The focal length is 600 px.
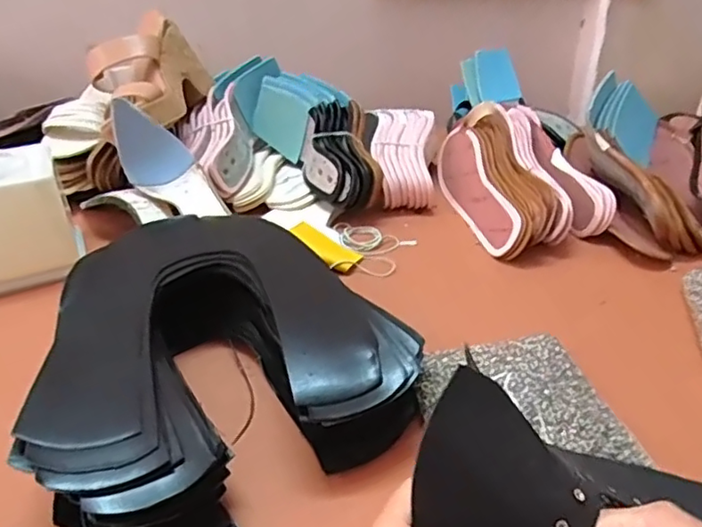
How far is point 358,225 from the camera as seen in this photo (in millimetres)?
702

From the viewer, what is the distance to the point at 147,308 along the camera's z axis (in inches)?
17.81

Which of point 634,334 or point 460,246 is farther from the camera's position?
point 460,246

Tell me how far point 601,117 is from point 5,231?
2.152ft

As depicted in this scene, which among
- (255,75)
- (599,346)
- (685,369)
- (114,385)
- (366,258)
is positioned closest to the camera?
(114,385)

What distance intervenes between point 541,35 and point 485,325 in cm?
56.8

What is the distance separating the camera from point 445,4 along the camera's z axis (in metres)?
0.896

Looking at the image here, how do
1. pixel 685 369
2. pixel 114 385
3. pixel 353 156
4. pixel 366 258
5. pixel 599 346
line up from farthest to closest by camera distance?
pixel 353 156
pixel 366 258
pixel 599 346
pixel 685 369
pixel 114 385

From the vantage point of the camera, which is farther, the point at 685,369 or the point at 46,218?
the point at 46,218

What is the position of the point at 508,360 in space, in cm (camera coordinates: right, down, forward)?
(11.8, 7.3, 45.1)

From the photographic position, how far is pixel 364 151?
713mm

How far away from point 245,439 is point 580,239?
1.373ft

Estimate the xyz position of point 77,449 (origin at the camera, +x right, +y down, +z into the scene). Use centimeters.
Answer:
(-15.5, 10.6, 33.9)

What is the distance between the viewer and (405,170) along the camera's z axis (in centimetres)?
69.3

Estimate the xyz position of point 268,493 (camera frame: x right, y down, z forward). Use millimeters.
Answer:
(-54, 150, 390)

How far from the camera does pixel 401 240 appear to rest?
0.659 metres

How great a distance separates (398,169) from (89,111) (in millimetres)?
387

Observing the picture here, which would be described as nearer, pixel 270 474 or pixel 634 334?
pixel 270 474

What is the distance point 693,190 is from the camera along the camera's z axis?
650 mm

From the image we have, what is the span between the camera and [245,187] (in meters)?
0.729

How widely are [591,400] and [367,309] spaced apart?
6.95 inches

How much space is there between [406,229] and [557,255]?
165 millimetres

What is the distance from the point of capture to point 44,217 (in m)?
0.565
